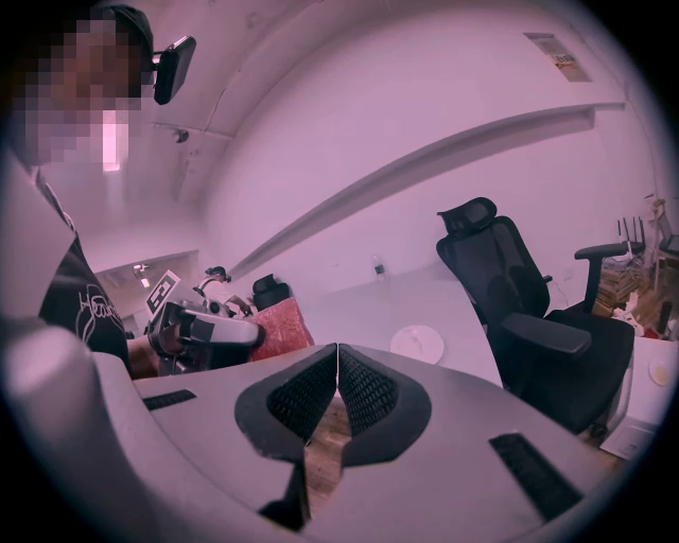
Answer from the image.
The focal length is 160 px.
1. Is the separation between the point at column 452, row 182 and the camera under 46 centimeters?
no
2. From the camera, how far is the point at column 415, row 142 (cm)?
75.9
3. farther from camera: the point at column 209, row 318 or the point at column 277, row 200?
point at column 277, row 200
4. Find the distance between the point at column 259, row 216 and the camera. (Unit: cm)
151.5
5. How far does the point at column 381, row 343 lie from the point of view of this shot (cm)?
43.3
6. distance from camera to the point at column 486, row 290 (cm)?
54.6
